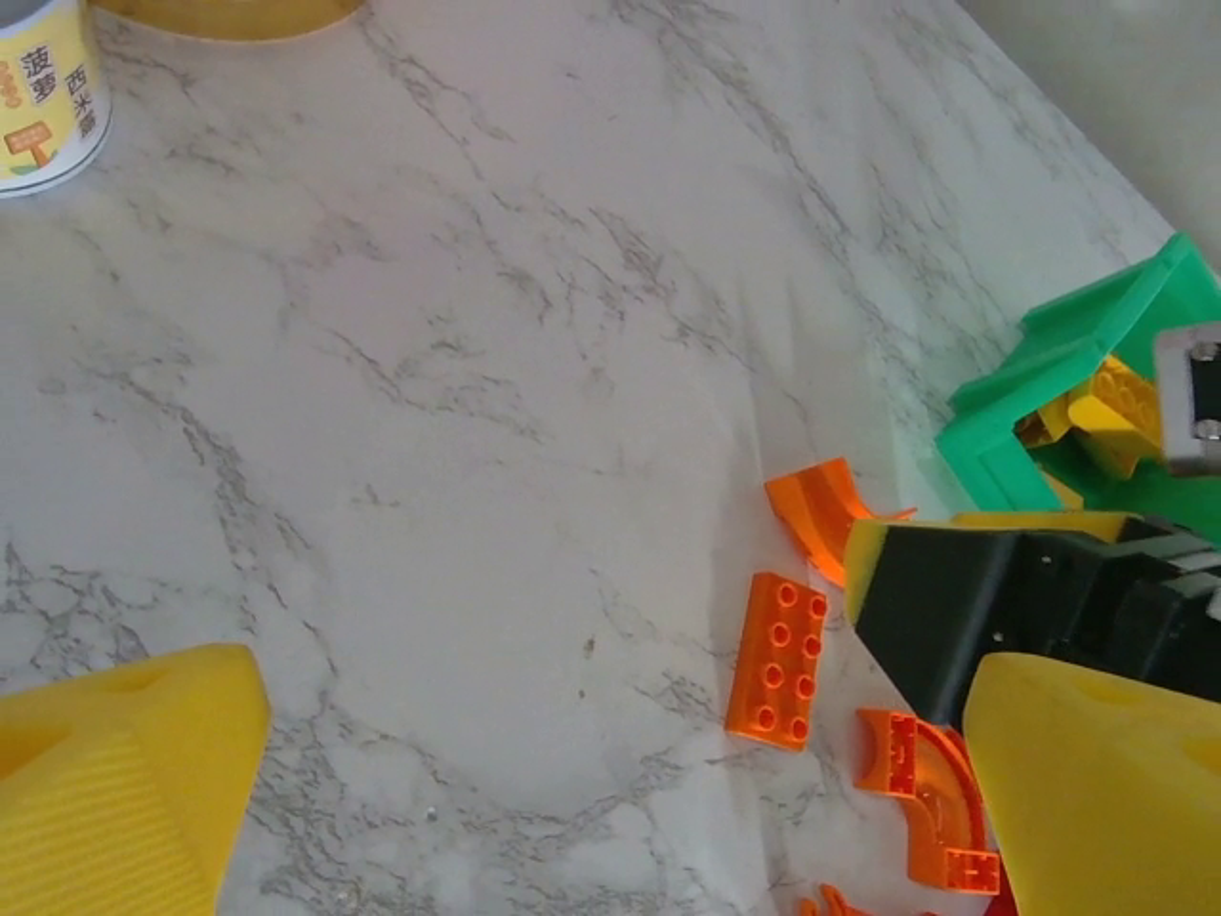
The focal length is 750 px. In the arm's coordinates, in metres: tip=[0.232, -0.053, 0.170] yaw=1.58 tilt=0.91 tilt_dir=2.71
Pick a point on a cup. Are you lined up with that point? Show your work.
Cup: pixel (44, 96)
Where the gripper would land if it went straight down: (369, 671)
Gap right in the image ≈ -0.107 m
Gap up in the image ≈ 0.146 m
Image right, in the arm's axes = (cos(yaw), sin(yaw)) = (cos(1.58), sin(1.58)) = (-0.009, 1.000)
Image up, in the arm's axes = (-sin(yaw), cos(yaw)) = (-1.000, -0.009)
Move = gap right × image right + gap up × image up = -0.107 × (-0.009, 1.000) + 0.146 × (-1.000, -0.009) = (-0.145, -0.108) m
New position = tip + move = (0.232, -0.053) + (-0.145, -0.108) = (0.087, -0.161) m
Distance to move = √((-0.145)² + (-0.108)²) = 0.181 m
Lined up (within 0.02 m)? 0.181 ≥ 0.02, so no
